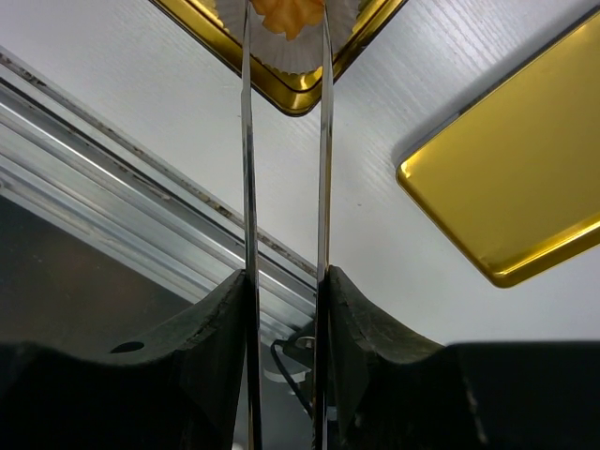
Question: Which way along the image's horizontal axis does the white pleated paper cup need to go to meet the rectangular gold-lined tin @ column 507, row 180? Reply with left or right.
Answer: Right

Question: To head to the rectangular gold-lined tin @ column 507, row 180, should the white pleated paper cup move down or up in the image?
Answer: Down

